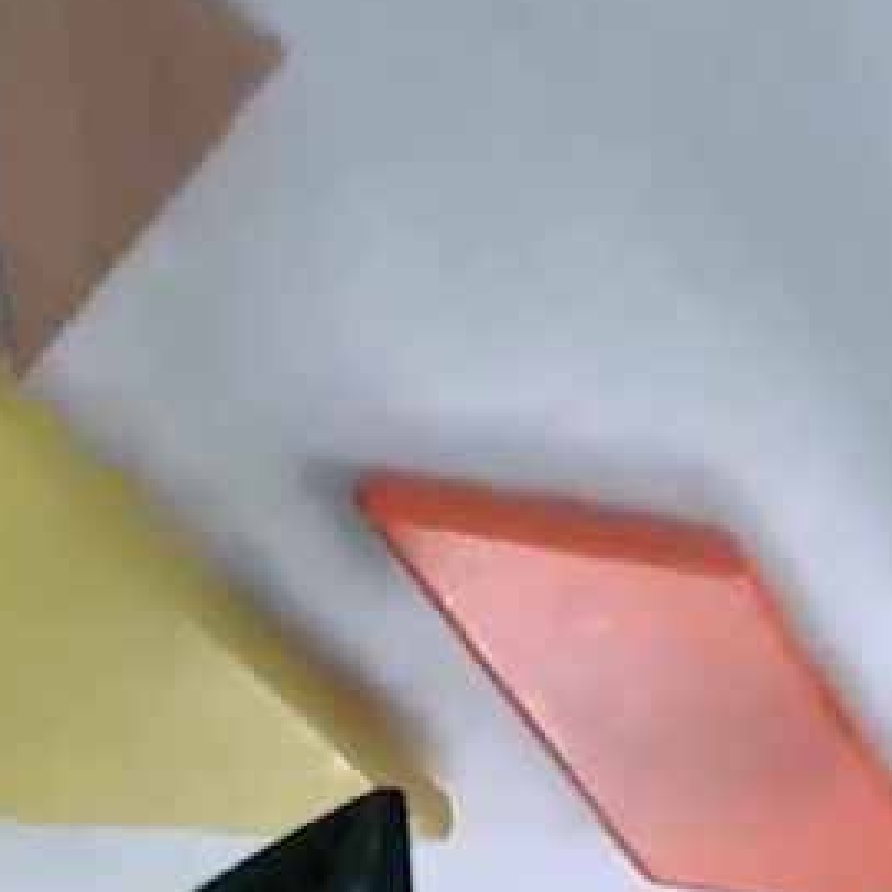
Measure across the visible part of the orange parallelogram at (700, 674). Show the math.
Real span ≈ 2.9 cm
Opposite edges: (568, 776), (783, 611)
Span in pixels = √((783 - 568)² + (776 - 611)²) = 271 px
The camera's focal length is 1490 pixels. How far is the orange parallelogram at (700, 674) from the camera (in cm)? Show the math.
Distance from the camera = focal length × real span / span in pixels = 1490 × 2.9 / 271 = 15.9 cm
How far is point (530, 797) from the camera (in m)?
0.17
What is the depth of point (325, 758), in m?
0.16
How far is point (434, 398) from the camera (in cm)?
14.3
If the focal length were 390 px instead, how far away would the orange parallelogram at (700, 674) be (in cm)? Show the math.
Distance from the camera = focal length × real span / span in pixels = 390 × 2.9 / 271 = 4.2 cm
